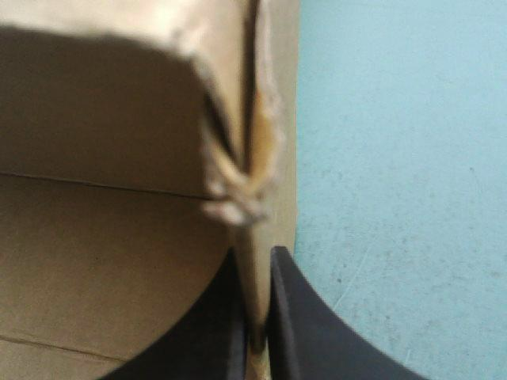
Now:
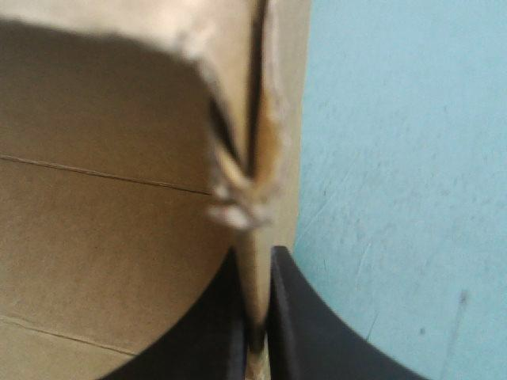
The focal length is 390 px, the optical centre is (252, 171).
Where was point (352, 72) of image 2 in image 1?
[357, 142]
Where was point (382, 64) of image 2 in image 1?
[389, 133]
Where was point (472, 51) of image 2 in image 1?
[487, 116]
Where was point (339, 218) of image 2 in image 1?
[362, 314]
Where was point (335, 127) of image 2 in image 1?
[344, 200]
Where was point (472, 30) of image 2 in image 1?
[482, 97]
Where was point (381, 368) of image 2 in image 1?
on the gripper
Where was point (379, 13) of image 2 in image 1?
[378, 86]
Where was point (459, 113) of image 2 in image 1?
[490, 180]
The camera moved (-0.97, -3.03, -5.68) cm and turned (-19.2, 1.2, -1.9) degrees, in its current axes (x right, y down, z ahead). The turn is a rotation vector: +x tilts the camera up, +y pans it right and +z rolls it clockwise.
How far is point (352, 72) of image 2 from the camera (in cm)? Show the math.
Same point in image 1: (357, 142)
Lens distortion: small
With the camera's turn undone = (357, 142) rotated by (19.2, -1.2, 1.9) degrees = (360, 6)
Shift in y = 6 - 72 = -66 px
Pixels from centre = 6 - 171 = -165 px
Depth = (focal length · move down - pixels from centre · move ahead) / shift = (390 · (-3.03) - (-165) · (-5.68)) / (-66) = (-1181.7 - 937.2) / (-66) = -2118.9 / (-66) = 32.1 cm
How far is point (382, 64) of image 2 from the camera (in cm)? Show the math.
Same point in image 1: (389, 133)
Lens distortion: small
With the camera's turn undone = (389, 133) rotated by (19.2, -1.2, 1.9) degrees = (396, -3)
Shift in y = -3 - 64 = -67 px
Pixels from centre = -3 - 171 = -174 px
Depth = (focal length · move down - pixels from centre · move ahead) / shift = (390 · (-3.03) - (-174) · (-5.68)) / (-67) = (-1181.7 - 988.32) / (-67) = -2170.02 / (-67) = 32.4 cm
